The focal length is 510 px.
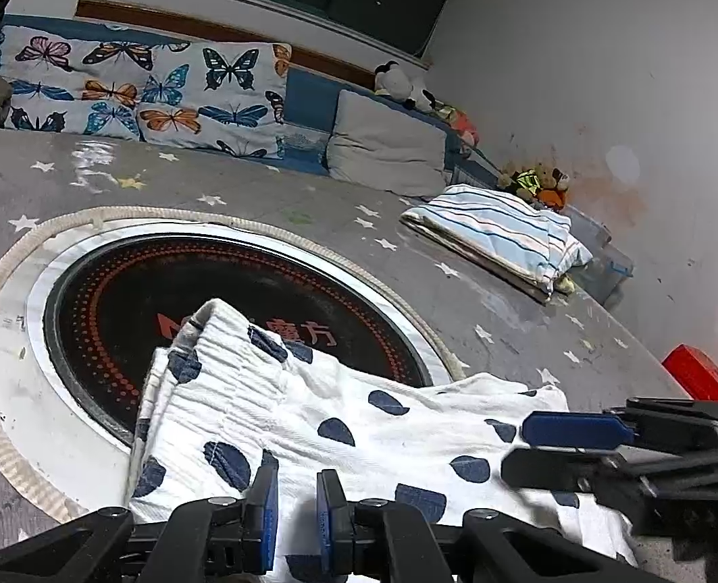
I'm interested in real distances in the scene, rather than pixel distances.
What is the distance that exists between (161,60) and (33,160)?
5.057ft

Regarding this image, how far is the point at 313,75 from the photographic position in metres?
2.09

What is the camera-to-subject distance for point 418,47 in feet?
10.58

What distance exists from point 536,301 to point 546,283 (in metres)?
0.03

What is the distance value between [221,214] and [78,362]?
237 millimetres

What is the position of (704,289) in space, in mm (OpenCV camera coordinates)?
(1414, -63, 1699)

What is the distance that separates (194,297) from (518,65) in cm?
283.8

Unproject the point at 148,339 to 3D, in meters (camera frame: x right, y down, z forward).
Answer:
(-0.114, 0.025, 0.255)

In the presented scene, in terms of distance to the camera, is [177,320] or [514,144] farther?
[514,144]

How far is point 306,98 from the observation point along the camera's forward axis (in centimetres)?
210.1

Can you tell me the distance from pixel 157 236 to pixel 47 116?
1450 millimetres

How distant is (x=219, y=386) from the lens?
171 millimetres

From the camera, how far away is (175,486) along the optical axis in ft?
0.45

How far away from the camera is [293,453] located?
0.565 feet

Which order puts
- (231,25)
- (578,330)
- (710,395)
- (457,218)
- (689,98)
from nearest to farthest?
(578,330)
(457,218)
(710,395)
(689,98)
(231,25)

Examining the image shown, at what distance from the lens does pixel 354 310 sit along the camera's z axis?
38.1 cm

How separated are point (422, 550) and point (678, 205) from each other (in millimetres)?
2258

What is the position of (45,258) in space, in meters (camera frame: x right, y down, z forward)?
(-0.197, -0.027, 0.275)

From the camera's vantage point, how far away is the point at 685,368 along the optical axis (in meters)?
1.43

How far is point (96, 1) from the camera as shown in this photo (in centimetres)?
178.6

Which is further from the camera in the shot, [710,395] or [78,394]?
[710,395]

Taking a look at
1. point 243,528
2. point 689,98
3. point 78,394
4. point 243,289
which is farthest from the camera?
point 689,98

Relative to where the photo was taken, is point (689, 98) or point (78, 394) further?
point (689, 98)
